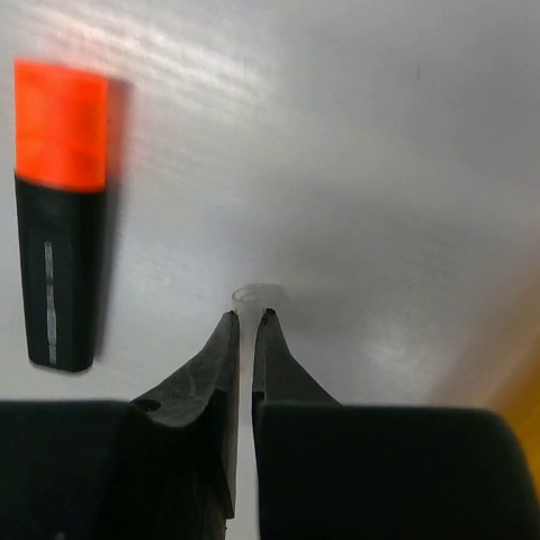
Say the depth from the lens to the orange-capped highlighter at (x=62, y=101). roughly 120 millimetres
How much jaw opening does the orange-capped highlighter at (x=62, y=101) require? roughly 25 millimetres
